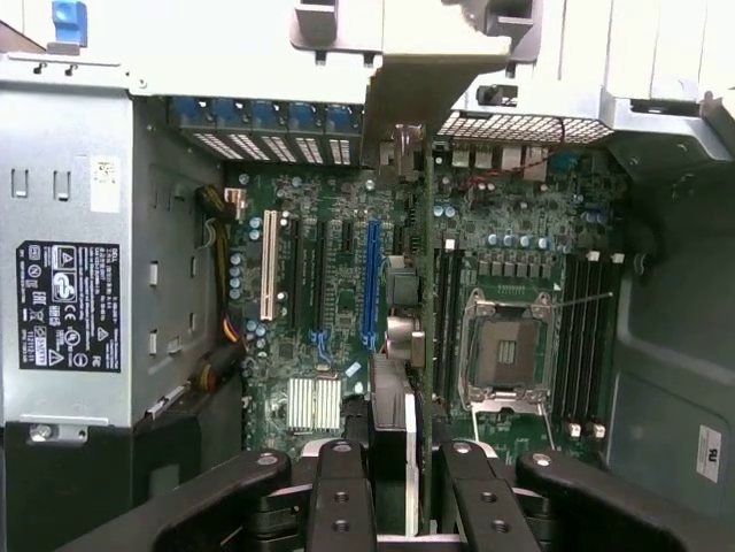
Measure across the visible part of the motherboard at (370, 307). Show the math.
Physical size ~ 31.8 cm
Endpoints: (229, 307), (613, 307)
Size in the image = 613 - 229 = 384 px
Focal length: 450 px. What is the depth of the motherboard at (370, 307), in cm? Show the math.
Depth = focal length * physical size / size in the image = 450 * 31.8 / 384 = 37.3 cm
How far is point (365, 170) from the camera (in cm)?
36.4
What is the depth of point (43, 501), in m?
0.23
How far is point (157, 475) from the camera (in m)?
0.24
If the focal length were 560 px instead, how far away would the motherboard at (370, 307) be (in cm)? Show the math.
Depth = focal length * physical size / size in the image = 560 * 31.8 / 384 = 46.4 cm
